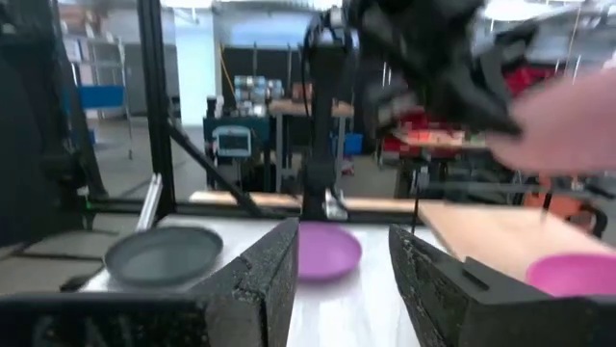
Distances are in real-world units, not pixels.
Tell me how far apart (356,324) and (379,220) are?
0.339m

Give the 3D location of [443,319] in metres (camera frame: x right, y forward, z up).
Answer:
(0.030, 0.070, -0.032)

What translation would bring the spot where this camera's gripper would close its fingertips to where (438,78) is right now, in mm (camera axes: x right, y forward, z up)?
(101, 160, 102)

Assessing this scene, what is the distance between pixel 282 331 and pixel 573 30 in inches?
228.96

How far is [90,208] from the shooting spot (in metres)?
0.743

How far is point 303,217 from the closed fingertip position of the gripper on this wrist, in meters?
0.638

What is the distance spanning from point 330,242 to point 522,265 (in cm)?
36.5

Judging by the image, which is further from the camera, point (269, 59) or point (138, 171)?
point (269, 59)

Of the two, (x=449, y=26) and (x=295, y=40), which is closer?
(x=449, y=26)

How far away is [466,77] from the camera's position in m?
0.263

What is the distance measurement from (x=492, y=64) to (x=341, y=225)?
1.693 ft

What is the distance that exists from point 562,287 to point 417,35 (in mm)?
250

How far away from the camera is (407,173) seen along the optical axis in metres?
2.956

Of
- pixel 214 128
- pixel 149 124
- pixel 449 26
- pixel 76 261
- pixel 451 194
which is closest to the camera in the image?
pixel 449 26

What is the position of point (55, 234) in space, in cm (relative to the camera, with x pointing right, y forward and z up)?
(-184.6, 225.3, -43.3)

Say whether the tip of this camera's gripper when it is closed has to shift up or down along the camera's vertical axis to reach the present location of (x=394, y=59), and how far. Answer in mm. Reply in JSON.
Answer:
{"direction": "up", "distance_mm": 124}

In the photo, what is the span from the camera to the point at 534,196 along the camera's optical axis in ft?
8.513

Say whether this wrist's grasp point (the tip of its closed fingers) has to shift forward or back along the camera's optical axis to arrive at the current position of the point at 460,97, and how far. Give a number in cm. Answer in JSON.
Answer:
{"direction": "forward", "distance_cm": 15.5}

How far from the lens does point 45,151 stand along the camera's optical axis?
2.123 feet

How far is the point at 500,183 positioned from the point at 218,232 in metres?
3.698

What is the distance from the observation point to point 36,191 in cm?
213.0

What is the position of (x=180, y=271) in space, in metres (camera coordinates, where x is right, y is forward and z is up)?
(-0.218, 0.528, -0.163)

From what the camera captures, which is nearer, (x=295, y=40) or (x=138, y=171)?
(x=138, y=171)

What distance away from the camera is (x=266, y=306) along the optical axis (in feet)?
0.211

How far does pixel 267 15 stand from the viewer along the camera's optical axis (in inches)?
182.51

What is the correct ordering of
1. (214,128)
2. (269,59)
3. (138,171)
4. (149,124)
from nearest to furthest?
(149,124), (214,128), (138,171), (269,59)

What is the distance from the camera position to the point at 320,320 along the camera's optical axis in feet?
1.434
